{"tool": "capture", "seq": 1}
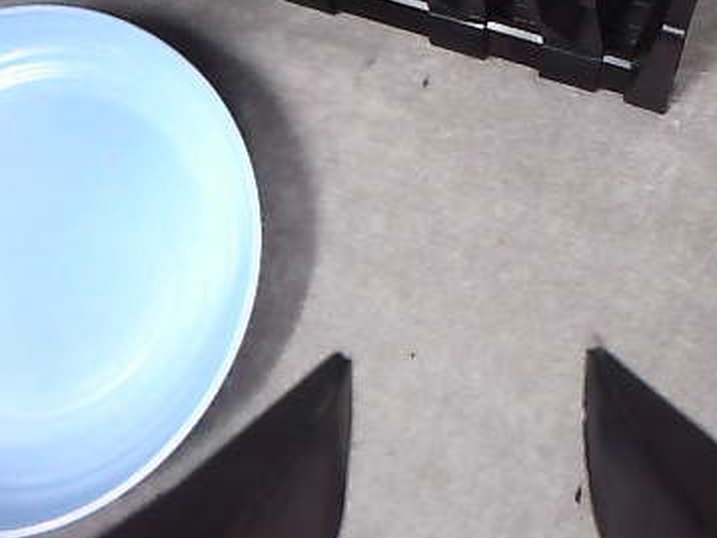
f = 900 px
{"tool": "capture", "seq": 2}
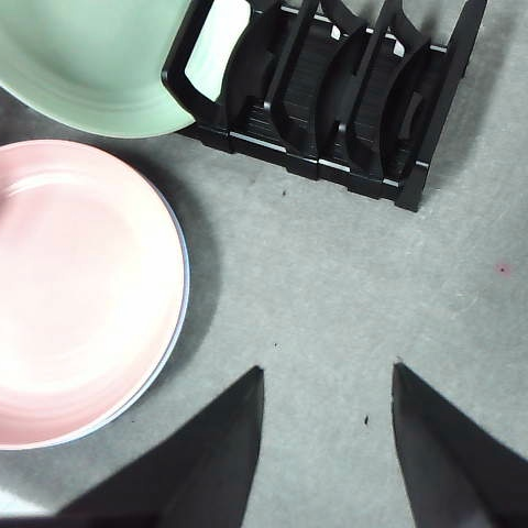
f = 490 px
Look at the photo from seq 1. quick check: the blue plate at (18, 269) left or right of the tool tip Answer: left
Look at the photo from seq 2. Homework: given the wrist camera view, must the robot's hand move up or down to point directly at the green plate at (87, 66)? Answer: up
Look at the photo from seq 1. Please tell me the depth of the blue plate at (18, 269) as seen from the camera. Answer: 14.1 inches
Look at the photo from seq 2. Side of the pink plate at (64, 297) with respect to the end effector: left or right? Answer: left
